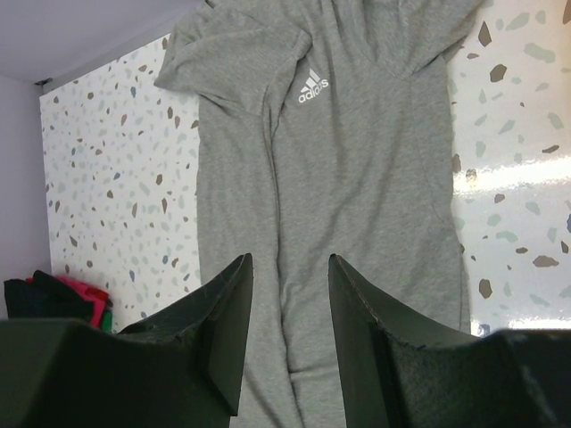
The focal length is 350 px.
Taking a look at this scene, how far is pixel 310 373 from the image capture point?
0.46 meters

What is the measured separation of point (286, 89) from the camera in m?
0.47

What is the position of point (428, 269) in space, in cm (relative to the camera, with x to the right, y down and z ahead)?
(15.4, 5.7, 39.6)

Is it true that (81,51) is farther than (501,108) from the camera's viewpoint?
Yes

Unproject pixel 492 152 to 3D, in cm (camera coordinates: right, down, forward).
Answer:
(21.3, -7.1, 37.0)

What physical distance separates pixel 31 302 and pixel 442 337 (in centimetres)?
76.6

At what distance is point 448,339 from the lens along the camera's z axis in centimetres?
6.5

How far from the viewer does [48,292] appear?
0.62 m

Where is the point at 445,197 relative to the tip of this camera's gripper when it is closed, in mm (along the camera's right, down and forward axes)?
(172, -43, 240)

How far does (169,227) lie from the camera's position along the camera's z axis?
22.95 inches

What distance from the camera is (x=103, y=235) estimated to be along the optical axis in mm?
661

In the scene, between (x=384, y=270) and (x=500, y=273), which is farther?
(x=384, y=270)

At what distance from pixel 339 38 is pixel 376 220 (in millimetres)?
229

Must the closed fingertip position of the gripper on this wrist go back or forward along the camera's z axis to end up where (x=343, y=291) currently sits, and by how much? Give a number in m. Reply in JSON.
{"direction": "back", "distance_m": 0.041}

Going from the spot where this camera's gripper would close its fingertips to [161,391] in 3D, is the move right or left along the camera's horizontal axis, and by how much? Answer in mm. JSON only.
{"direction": "left", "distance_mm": 20}

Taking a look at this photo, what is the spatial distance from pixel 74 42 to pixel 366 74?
558 mm

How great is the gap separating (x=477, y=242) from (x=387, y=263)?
3.94 inches

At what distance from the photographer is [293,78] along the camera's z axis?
1.532 feet

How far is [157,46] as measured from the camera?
0.59m

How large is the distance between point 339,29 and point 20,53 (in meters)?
0.62

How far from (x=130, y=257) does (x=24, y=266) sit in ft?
0.92

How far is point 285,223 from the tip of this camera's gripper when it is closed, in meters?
0.33

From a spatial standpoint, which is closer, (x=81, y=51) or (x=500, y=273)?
(x=500, y=273)

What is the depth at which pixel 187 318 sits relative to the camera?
78 mm

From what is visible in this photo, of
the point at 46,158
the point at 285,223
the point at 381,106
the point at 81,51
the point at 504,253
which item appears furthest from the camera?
the point at 46,158

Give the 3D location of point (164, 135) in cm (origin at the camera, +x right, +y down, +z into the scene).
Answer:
(-21.4, -14.2, 58.6)

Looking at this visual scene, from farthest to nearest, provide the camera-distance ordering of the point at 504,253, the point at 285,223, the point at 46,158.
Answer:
1. the point at 46,158
2. the point at 285,223
3. the point at 504,253
